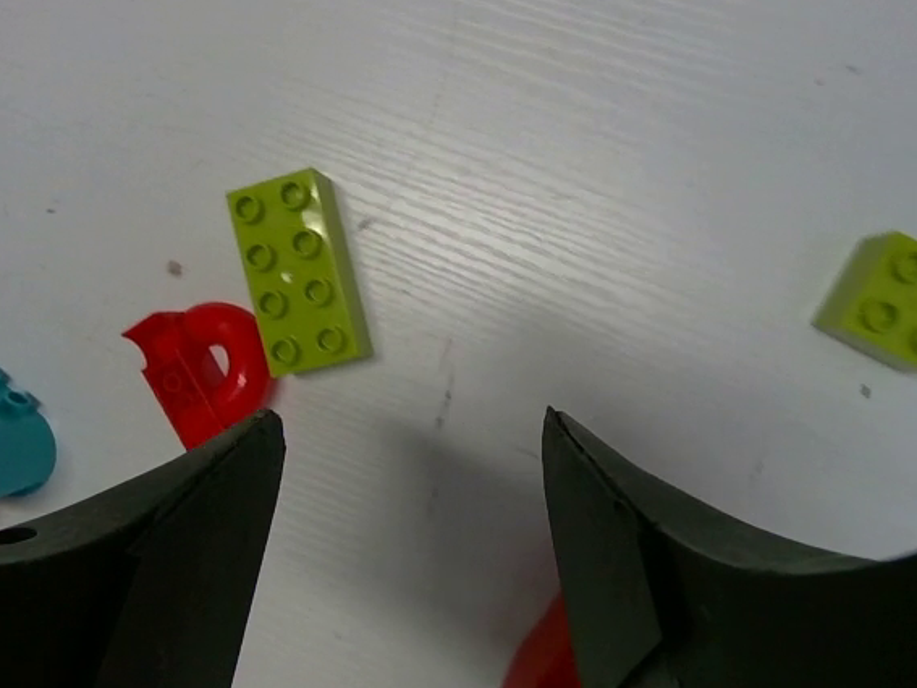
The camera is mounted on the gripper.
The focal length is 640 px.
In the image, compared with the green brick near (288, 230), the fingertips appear lower.
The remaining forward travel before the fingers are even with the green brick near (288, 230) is 8 centimeters.
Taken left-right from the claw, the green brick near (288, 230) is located 4 centimeters to the left.
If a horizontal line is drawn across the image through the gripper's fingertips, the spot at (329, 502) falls below it.
